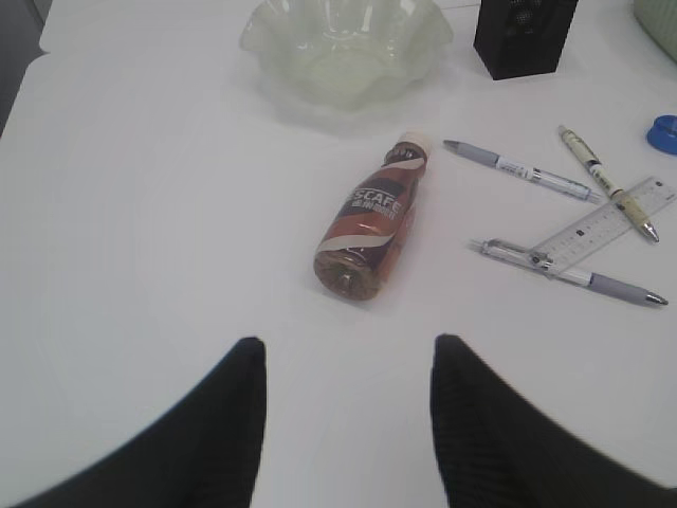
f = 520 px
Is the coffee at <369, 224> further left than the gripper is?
no

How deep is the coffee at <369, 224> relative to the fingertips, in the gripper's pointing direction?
Approximately 25.9 cm.

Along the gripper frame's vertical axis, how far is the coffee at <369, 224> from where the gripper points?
5.6 cm down.

